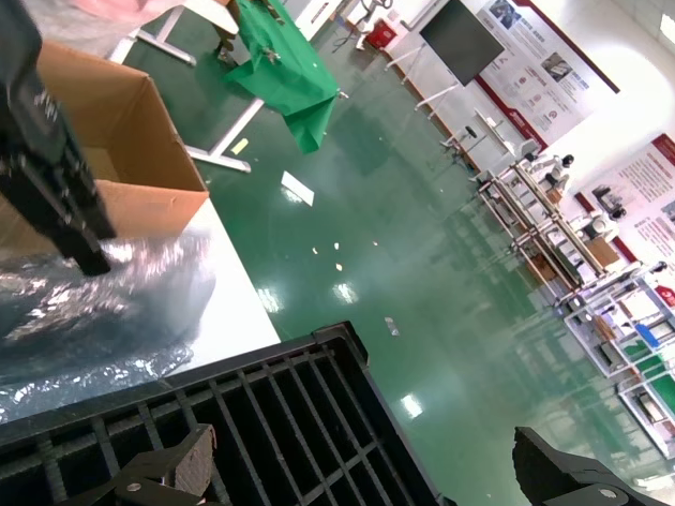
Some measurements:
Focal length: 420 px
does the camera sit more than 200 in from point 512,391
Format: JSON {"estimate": false}
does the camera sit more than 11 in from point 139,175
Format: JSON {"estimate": true}
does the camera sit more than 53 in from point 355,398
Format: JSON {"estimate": false}
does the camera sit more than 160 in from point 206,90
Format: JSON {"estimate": false}
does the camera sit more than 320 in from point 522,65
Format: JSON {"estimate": false}
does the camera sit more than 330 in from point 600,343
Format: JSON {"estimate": false}
